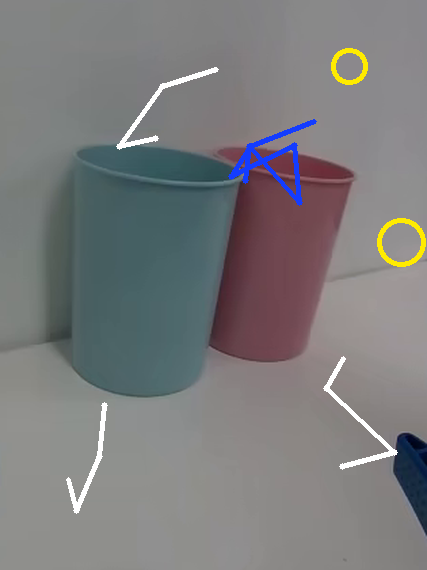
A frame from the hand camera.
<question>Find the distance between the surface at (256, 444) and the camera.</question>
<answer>49.1 cm.</answer>
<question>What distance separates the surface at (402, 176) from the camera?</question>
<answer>89.0 cm.</answer>
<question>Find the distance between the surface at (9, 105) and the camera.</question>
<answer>48.6 cm.</answer>
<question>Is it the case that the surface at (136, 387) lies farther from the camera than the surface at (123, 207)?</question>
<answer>Yep.</answer>
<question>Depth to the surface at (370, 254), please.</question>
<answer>92.0 cm.</answer>
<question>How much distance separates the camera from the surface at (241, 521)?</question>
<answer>39.9 cm.</answer>
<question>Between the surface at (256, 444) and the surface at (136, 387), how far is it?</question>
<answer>13.3 cm.</answer>
